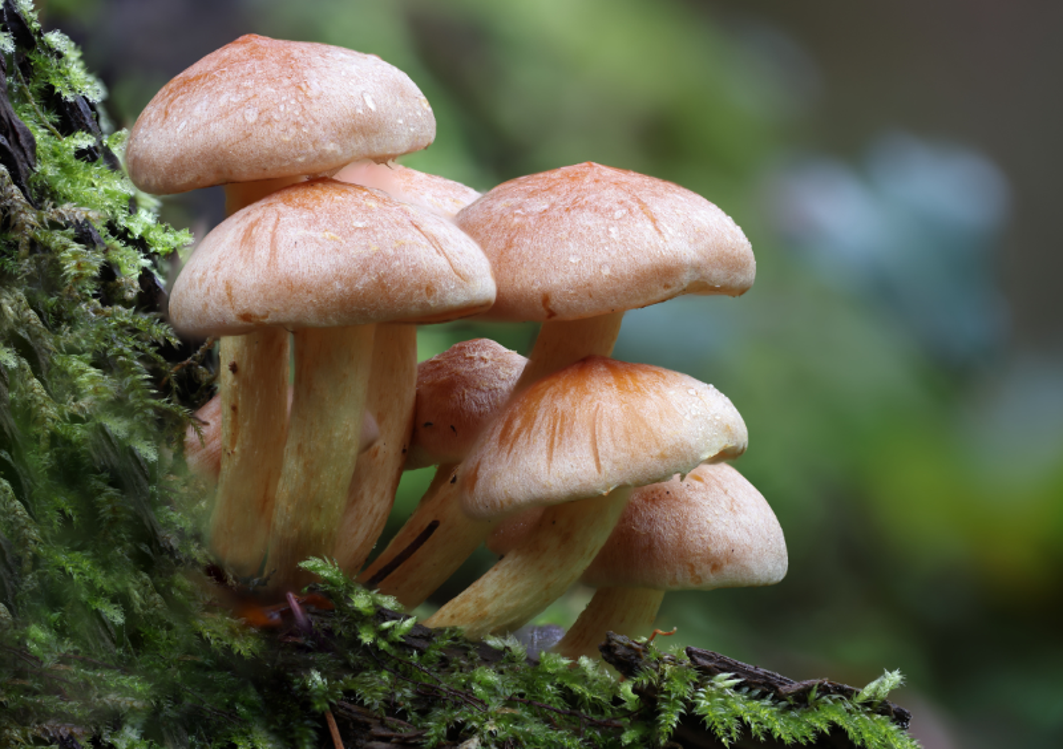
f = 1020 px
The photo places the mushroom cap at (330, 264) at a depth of 14.5 cm.
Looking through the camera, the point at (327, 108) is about 15.7 cm away.
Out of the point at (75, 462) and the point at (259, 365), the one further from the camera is the point at (259, 365).
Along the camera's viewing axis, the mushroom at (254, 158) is 15.4 cm out.
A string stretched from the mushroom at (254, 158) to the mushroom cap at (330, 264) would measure 2.3 cm.
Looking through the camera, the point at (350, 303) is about 14.6 cm away.
